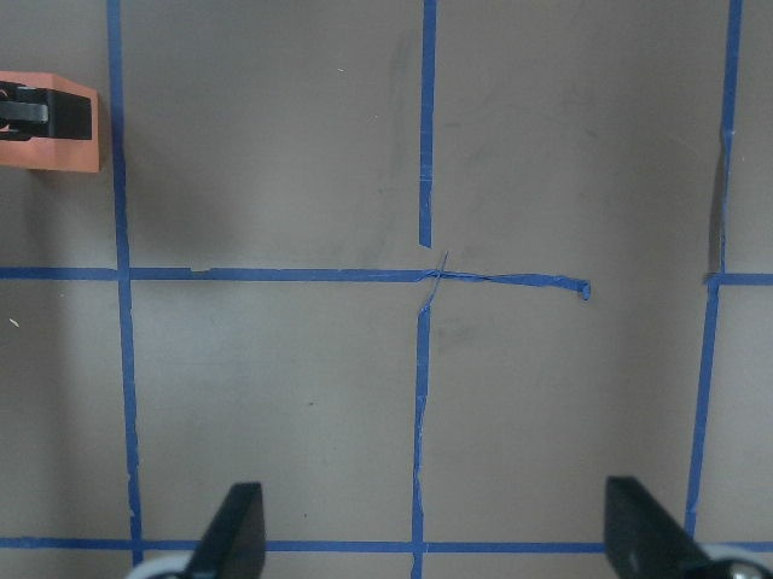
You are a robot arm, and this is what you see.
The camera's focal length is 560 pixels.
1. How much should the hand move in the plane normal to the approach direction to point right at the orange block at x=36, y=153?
Left: 0.254 m, up: 0.128 m.
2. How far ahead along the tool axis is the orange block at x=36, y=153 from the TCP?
0.232 m.
